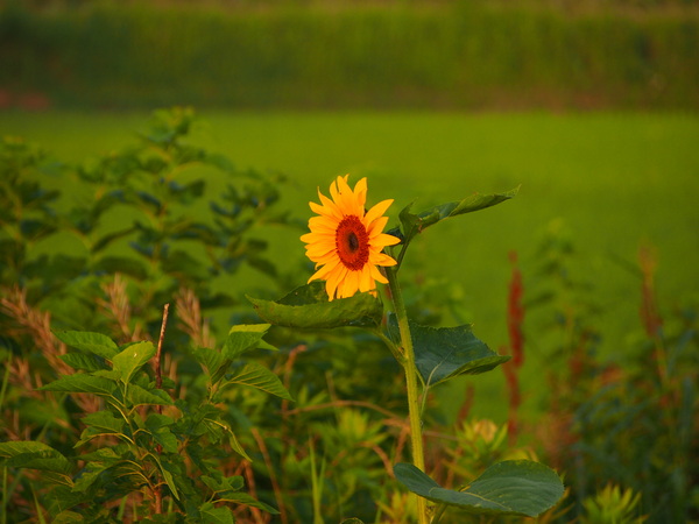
**Question:** I'd like the distance from the camera to the sunflower center disc. I need it in feet. Answer in JSON.
**Answer:** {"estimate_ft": 4.0}

**Question:** Give me the longest visible dimension of the thin twig at (159,406). I need it in feet. Answer in JSON.
**Answer:** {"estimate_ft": 0.6}

**Question:** I need the actual distance from the large green leaf at (493,488) to the sunflower center disc at (352,243), not the on-screen one. I need it in feet. Answer in JSON.
**Answer:** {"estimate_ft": 0.8}

**Question:** Is the sunflower small enough across to fit a 0.1 feet opening? Answer in JSON.
**Answer:** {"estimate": false}

**Question:** How far back from the lens is the sunflower, in feet? Answer in JSON.
**Answer:** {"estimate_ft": 4.0}

